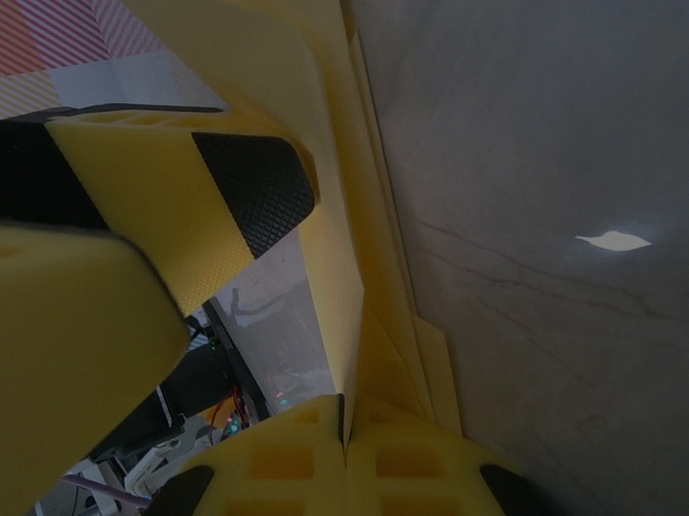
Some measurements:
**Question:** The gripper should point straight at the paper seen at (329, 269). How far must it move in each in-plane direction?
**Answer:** Left 0.4 centimetres, up 3.0 centimetres

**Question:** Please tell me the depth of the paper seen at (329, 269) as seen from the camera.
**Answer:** 9.3 centimetres

